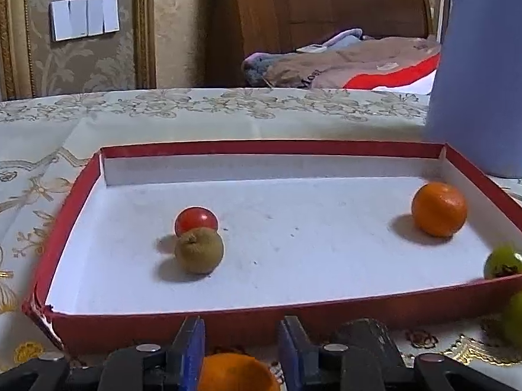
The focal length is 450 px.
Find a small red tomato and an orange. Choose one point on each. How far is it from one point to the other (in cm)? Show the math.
Small red tomato: at (191, 218), depth ≈ 28.4 cm
Orange: at (438, 207), depth ≈ 30.0 cm
Gap in the image plane ≈ 17.5 cm
Depth gap = 30.0 − 28.4 = 1.6 cm
Straight-line distance = √(gap in the image plane² + depth gap²) = √(17.5² + 1.6²) = 17.6 cm
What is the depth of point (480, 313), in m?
0.236
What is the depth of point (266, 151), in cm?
37.2
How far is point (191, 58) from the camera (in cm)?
123.1
